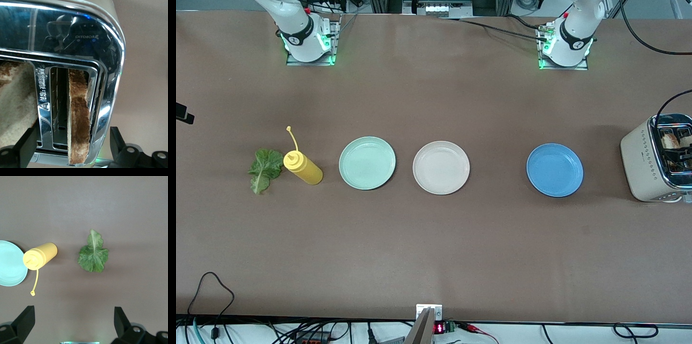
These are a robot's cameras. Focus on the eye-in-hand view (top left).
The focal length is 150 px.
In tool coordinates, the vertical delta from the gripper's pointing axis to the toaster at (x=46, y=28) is 101 millimeters up.
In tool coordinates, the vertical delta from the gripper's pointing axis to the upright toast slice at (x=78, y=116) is 29 millimeters up.
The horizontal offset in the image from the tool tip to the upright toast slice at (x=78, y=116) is 6 millimeters right.
